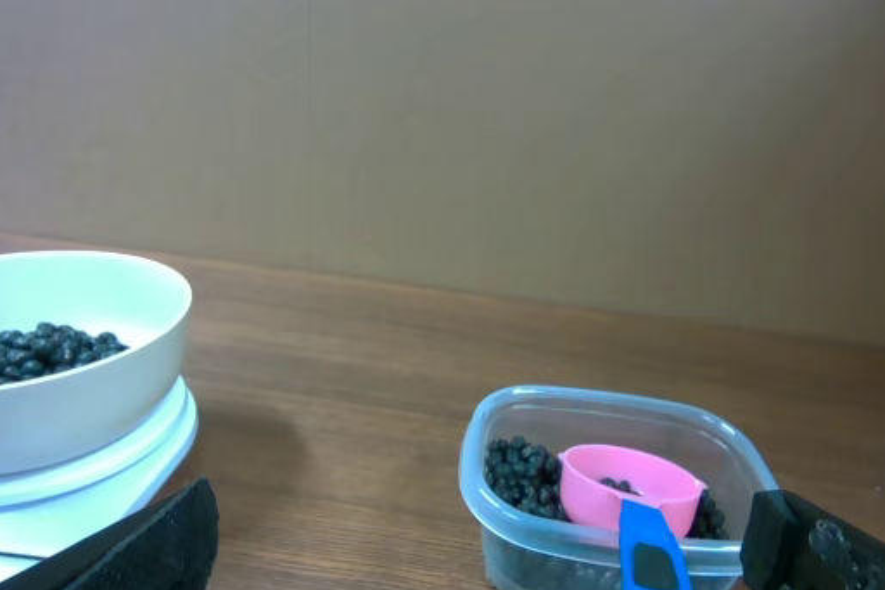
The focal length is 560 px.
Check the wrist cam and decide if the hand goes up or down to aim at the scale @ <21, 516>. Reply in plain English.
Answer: Go down to aim at the scale @ <21, 516>.
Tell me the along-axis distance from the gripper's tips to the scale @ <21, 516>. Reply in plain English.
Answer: The scale @ <21, 516> is 13.2 cm ahead.
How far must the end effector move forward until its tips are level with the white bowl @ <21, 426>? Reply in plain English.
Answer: I'd say 13.3 cm.
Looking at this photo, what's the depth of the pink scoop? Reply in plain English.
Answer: That's 32.6 cm.
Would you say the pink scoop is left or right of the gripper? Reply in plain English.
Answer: Right.
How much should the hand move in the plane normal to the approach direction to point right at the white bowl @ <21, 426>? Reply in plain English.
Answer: It's 21.3 cm to the left and 8.1 cm down in the gripper's frame.
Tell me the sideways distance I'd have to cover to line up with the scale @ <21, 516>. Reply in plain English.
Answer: Around 23.0 cm to the left.
